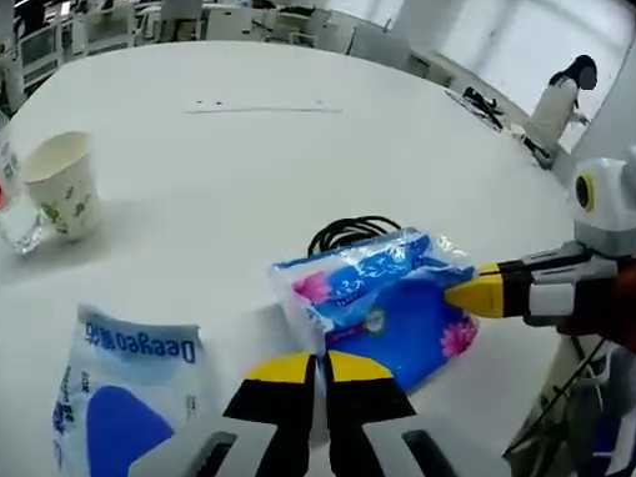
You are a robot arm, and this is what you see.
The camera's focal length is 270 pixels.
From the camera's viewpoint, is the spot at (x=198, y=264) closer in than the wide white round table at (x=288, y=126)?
yes
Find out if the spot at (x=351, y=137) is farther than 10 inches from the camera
yes
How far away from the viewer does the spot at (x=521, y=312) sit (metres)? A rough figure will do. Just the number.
0.13
